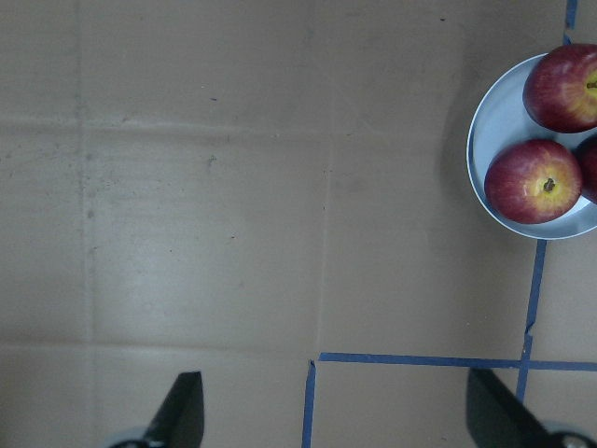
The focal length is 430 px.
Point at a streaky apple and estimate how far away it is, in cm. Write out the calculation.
Pixel: (534, 177)
Endpoints: (533, 139), (533, 223)
Apparent span = 223 − 139 = 84 px
True span ≈ 7.7 cm
Depth = focal length × true span ÷ apparent span = 430 × 7.7 ÷ 84 = 39.4 cm
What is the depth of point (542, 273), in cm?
46.6
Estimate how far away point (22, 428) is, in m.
0.486
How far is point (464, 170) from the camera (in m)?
0.448
